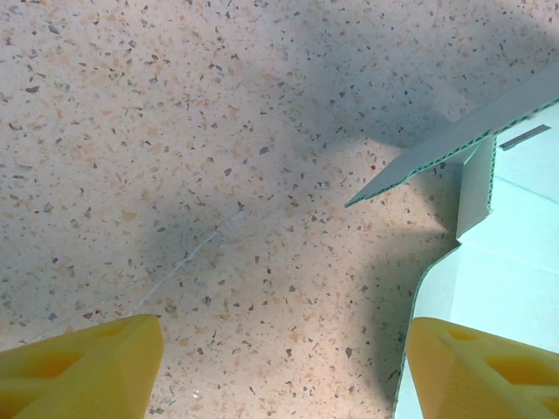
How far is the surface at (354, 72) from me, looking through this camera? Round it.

It's 7 in away.

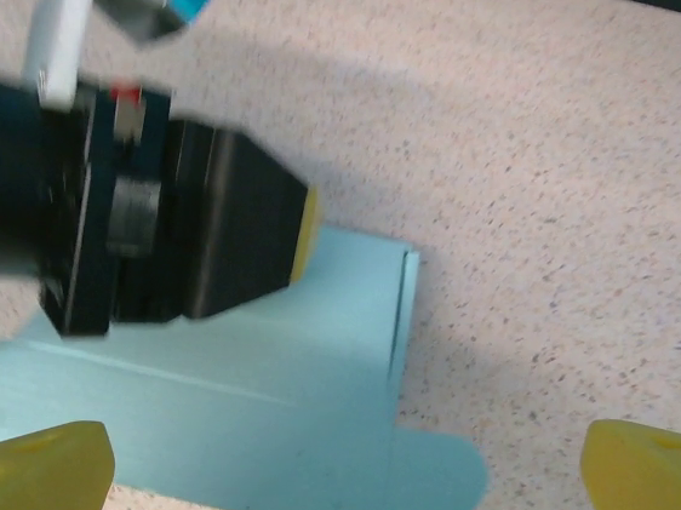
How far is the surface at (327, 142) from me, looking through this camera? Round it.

It's 13 in away.

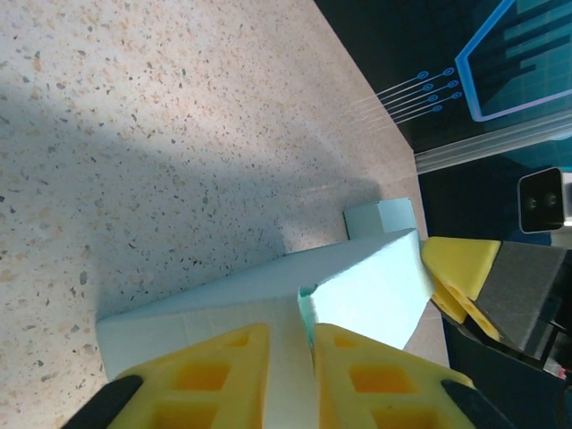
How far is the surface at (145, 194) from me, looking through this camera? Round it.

It's 7 in away.

